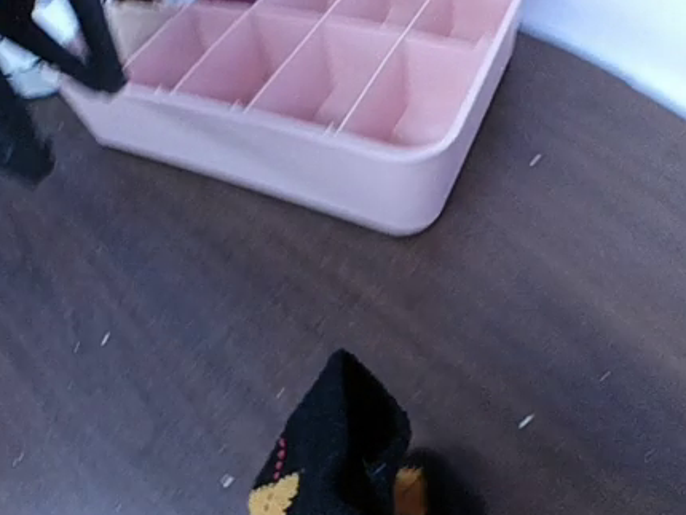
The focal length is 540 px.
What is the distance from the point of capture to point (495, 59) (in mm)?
302

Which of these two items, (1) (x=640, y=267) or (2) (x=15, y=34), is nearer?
(2) (x=15, y=34)

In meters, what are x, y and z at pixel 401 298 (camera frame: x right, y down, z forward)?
(0.033, 0.024, 0.309)

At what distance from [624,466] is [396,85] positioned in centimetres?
26.7

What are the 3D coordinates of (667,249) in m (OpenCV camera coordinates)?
(0.210, -0.009, 0.308)

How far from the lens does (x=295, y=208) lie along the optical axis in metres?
0.350

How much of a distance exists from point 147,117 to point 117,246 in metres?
0.092

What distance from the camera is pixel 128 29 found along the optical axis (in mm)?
356

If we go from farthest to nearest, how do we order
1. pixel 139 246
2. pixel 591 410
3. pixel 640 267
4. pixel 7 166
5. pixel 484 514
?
pixel 139 246 → pixel 640 267 → pixel 591 410 → pixel 484 514 → pixel 7 166

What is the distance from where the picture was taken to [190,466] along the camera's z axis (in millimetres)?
268

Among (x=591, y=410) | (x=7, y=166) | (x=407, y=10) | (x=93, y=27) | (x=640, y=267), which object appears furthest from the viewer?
(x=407, y=10)

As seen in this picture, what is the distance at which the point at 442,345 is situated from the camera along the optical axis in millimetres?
291

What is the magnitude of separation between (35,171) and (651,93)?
0.434 meters

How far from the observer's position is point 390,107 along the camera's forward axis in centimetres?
34.7

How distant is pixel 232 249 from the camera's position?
0.339 m

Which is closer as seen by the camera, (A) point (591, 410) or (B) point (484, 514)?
(B) point (484, 514)

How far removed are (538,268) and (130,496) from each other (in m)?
0.270

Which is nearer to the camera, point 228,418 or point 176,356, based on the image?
point 228,418

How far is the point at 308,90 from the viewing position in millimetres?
366

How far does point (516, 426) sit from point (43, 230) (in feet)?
1.161

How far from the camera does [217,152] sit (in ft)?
1.088

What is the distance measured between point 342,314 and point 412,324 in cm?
4.0

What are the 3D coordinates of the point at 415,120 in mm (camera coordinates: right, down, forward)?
(52, -97, 375)
